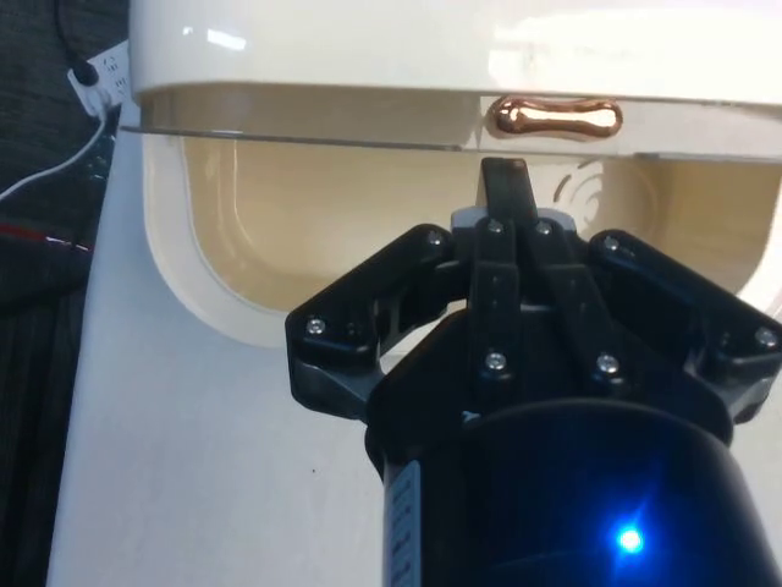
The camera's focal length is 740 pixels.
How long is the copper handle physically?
46 mm end to end.

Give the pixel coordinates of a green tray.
I can't answer that: there isn't a green tray in the photo.

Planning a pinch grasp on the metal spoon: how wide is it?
I don't see any metal spoon in this image.

